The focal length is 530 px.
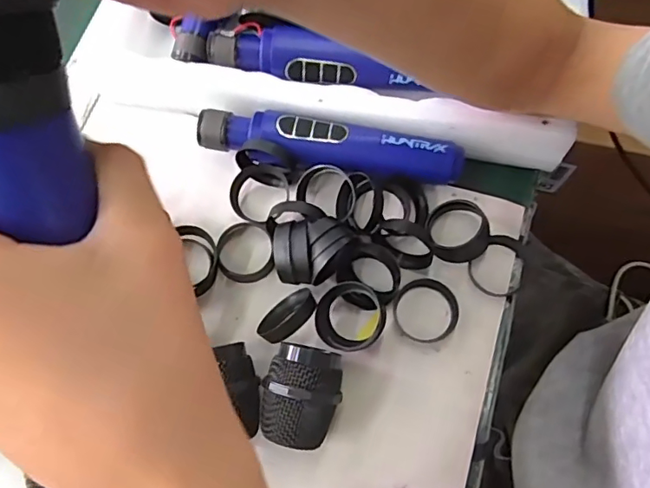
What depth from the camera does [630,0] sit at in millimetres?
717

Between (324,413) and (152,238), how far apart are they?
0.185 meters

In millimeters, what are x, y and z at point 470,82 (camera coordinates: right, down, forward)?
(83, -93, 306)

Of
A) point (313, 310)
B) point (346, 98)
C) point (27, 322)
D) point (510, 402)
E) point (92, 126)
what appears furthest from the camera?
point (510, 402)

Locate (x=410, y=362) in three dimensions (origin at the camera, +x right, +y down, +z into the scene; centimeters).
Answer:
(5.8, 8.0, 35.2)

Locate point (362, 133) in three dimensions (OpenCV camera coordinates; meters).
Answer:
(0.027, -0.079, 0.381)

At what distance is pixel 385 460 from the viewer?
1.085 feet

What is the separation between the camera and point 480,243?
367 mm

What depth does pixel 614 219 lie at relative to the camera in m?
0.764

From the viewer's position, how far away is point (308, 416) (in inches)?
11.94

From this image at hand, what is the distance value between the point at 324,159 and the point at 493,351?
0.583 ft

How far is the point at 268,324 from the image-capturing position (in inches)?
13.85

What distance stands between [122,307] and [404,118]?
10.83 inches

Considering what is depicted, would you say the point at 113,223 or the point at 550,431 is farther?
the point at 550,431

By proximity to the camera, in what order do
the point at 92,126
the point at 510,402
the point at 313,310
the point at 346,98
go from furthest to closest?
the point at 510,402 → the point at 92,126 → the point at 346,98 → the point at 313,310

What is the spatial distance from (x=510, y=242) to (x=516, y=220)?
22mm

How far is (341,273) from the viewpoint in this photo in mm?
366

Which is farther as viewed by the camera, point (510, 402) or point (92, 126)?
point (510, 402)

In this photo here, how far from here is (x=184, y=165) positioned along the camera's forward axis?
407 millimetres

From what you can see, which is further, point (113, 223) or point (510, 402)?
point (510, 402)

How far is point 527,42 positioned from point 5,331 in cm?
29.6

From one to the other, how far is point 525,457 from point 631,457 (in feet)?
0.248

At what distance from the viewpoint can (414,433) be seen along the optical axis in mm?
338
